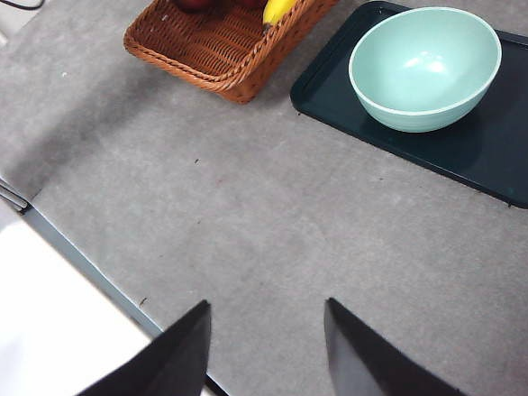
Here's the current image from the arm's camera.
(1) How close are the fingertips to the dark tray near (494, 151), distance-wise? (Unit: millimetres)
Solution: 305 mm
(2) How close are the fingertips to the teal bowl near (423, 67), distance-wise? (Unit: millimetres)
Solution: 358 mm
